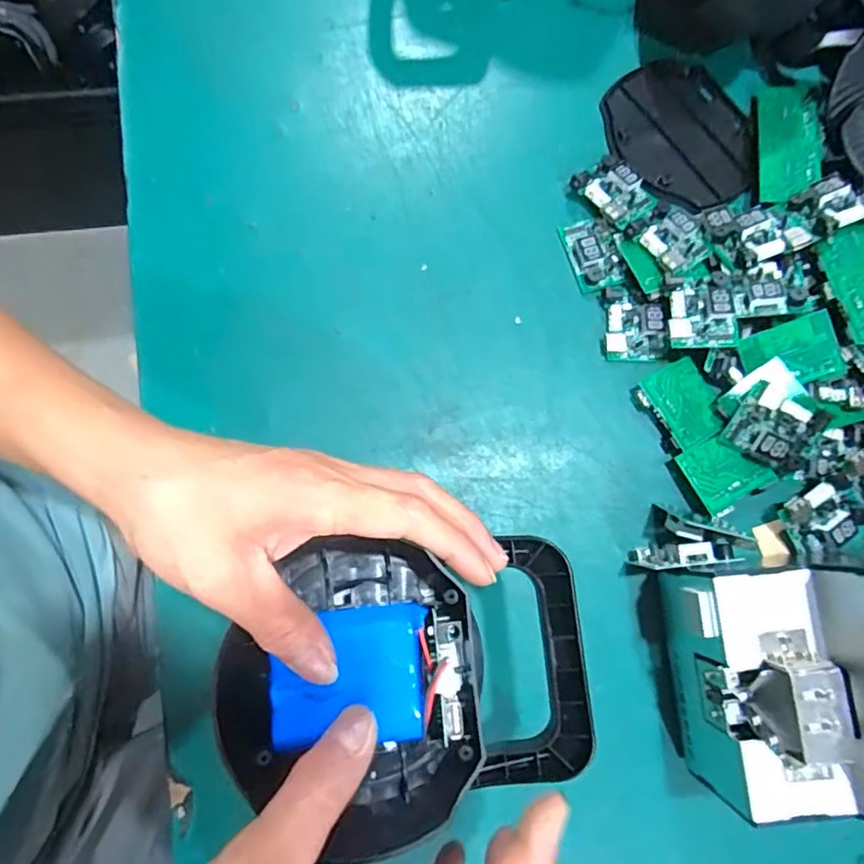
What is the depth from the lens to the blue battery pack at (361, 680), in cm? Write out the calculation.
Edges: (269, 677), (423, 677)
True span across the view ≈ 6.9 cm
Span in pixels = 423 − 269 = 154 px
Focal length ≈ 580 px
Distance = focal length × true span ÷ span in pixels = 580 × 6.9 ÷ 154 = 26.0 cm
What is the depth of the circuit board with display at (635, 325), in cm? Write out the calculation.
Edges: (623, 287), (623, 362)
True span across the view ≈ 5.3 cm
Span in pixels = 362 − 287 = 75 px
Distance = focal length × true span ÷ span in pixels = 580 × 5.3 ÷ 75 = 41.0 cm
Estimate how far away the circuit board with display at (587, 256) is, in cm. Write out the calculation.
Edges: (582, 220), (603, 289)
True span across the view ≈ 5.3 cm
Span in pixels = √((603 − 582)² + (289 − 220)²) = 72 px
Distance = focal length × true span ÷ span in pixels = 580 × 5.3 ÷ 72 = 42.7 cm
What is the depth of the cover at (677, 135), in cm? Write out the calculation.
Edges: (604, 133), (750, 133)
True span across the view ≈ 11.5 cm
Span in pixels = 750 − 604 = 146 px
Distance = focal length × true span ÷ span in pixels = 580 × 11.5 ÷ 146 = 45.7 cm
